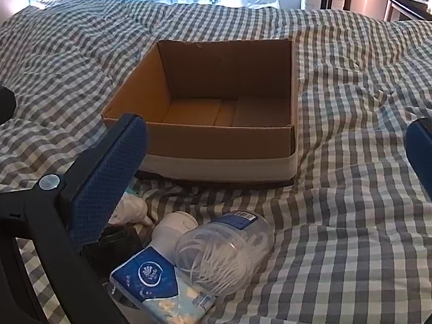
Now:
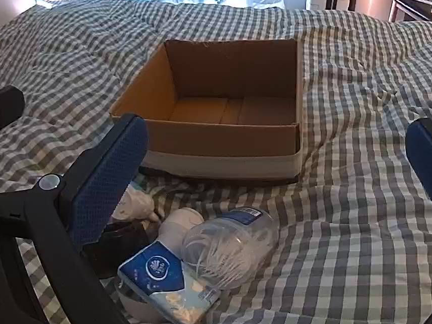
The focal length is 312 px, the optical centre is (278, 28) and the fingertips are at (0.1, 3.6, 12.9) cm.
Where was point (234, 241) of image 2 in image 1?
[228, 246]
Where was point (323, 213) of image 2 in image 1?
[319, 217]
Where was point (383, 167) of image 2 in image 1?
[380, 169]
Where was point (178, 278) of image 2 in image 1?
[172, 284]
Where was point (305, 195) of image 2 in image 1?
[301, 198]
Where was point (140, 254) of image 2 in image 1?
[133, 260]
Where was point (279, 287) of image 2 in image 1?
[275, 294]
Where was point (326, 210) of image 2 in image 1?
[323, 214]
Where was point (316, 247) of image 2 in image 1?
[313, 251]
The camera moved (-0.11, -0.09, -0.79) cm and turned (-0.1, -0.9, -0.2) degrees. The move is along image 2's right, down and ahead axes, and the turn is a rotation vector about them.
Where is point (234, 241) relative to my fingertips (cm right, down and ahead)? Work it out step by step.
Match in image 1: (228, 246)
Lens distortion: too large to triangulate
Depth by eye ≈ 22.5 cm
Right of the camera ≈ -3.8 cm
Down from the camera ≈ 18.7 cm
Offset = (right, down, depth) − fingertips = (-3.8, 18.7, 22.5) − (0.1, 3.6, 12.9) = (-3.9, 15.1, 9.6) cm
Between the fingers? no
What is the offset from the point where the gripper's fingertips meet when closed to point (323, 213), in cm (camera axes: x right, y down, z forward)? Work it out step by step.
Match in image 1: (319, 217)
Lens distortion: too large to triangulate
Depth by eye ≈ 28.6 cm
Right of the camera ≈ 4.8 cm
Down from the camera ≈ 19.7 cm
Offset = (right, down, depth) − fingertips = (4.8, 19.7, 28.6) − (0.1, 3.6, 12.9) = (4.7, 16.1, 15.7) cm
Between the fingers? no
